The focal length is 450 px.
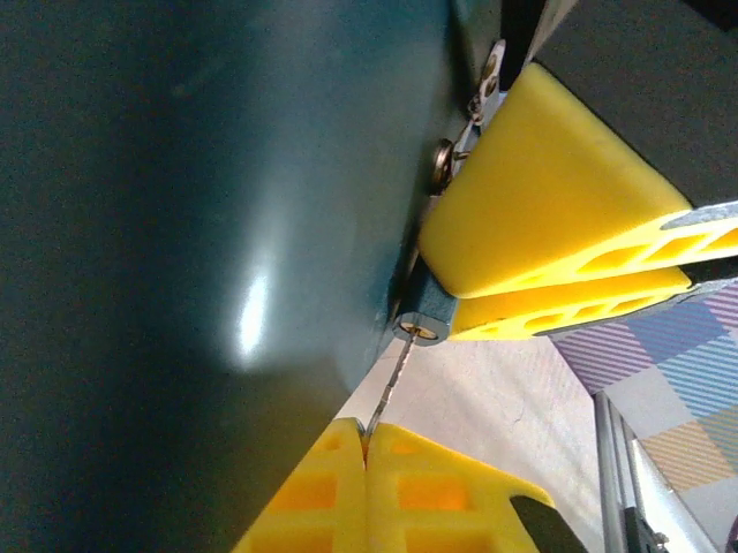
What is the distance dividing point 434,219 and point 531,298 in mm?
25

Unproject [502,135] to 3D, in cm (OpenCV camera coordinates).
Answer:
(2.5, -2.6, 8.2)

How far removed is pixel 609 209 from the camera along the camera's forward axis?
7.0 cm

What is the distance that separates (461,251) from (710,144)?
41mm

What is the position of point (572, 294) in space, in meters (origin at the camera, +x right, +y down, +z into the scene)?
(0.042, 0.003, 0.091)

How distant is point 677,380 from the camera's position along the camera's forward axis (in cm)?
58.3

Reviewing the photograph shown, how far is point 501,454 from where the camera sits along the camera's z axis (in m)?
0.31

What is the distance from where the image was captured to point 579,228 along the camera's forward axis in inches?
2.84

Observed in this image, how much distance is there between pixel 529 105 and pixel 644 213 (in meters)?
0.03

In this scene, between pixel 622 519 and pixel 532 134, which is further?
pixel 622 519

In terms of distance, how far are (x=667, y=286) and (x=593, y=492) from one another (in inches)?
14.81

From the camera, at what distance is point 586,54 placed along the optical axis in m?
0.08

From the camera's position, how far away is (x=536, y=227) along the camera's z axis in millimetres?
76

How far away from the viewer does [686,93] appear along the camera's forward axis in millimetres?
71

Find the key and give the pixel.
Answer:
[389, 386]

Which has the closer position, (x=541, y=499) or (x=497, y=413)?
(x=541, y=499)

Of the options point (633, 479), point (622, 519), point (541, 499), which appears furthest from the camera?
point (633, 479)

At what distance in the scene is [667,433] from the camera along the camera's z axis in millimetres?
603
